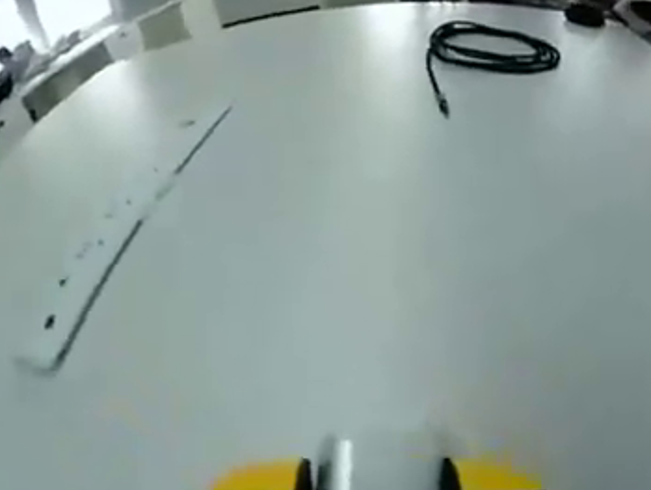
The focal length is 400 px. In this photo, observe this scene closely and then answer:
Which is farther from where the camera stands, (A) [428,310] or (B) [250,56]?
(B) [250,56]

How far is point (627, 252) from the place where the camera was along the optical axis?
6.71 inches

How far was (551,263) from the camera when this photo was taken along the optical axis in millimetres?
177

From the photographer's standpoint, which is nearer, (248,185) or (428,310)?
(428,310)

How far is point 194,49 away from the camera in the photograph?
0.669 meters

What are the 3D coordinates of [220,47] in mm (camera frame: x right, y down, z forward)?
(-193, -350, 617)

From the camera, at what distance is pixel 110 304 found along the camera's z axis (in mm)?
221

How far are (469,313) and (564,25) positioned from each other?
60.4cm

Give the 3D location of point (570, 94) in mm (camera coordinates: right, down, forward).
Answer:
(229, -152, 304)

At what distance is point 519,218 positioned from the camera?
0.203m

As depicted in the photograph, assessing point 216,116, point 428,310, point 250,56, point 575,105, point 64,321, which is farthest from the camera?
point 250,56

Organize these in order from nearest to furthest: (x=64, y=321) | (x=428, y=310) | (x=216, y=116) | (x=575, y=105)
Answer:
(x=428, y=310) < (x=64, y=321) < (x=575, y=105) < (x=216, y=116)

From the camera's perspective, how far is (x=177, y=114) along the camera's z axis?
41.4 cm

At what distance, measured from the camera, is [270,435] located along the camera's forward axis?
5.80 inches

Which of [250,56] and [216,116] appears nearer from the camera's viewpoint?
[216,116]

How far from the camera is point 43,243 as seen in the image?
299mm

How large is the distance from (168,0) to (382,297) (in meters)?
4.519

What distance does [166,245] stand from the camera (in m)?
0.248

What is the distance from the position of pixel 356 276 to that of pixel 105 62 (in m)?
3.000

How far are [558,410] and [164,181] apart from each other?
0.316 m

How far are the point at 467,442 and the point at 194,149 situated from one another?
31.5 centimetres

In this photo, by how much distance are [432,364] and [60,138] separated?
0.642 m

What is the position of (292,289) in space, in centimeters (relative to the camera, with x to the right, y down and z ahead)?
(-1.7, 2.3, 19.9)
